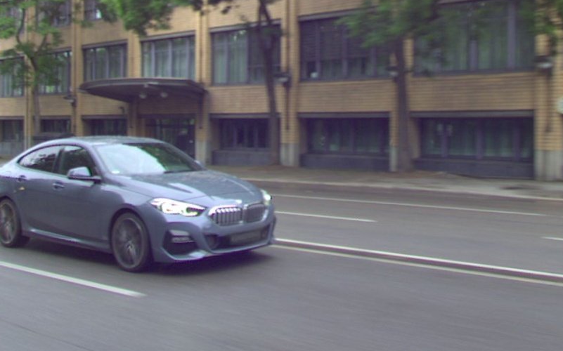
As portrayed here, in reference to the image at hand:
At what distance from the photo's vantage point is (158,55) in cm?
3838

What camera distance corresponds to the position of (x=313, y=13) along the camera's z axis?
100 ft

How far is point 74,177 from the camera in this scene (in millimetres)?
8566

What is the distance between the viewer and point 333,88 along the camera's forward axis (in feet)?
98.3

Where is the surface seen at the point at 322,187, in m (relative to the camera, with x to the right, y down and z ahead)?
(1.18, 0.32, 20.63)

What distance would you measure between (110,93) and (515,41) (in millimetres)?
21230

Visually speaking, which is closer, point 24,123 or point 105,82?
point 105,82

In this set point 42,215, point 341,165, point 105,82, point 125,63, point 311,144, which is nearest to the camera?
point 42,215

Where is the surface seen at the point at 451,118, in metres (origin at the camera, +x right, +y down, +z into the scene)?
(6.48, -2.10, 26.68)

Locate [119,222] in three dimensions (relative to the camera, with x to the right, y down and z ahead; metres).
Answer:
(-1.81, 0.50, 7.88)

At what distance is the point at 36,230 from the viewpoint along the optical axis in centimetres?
872

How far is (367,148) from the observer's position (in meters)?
30.1

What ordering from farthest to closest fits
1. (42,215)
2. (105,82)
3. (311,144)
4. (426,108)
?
1. (105,82)
2. (311,144)
3. (426,108)
4. (42,215)

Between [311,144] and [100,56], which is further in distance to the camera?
[100,56]

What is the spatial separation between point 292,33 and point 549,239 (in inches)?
893

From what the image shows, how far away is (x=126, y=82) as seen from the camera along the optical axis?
111 feet

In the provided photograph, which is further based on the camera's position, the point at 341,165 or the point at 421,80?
the point at 341,165

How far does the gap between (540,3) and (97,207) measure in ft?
55.9

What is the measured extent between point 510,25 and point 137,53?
2166 cm

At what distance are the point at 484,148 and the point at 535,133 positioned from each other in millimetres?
2003

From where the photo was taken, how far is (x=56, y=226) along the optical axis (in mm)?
8400

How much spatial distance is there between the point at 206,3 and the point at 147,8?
4.05 meters

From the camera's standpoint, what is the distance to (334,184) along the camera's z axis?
20.5 metres
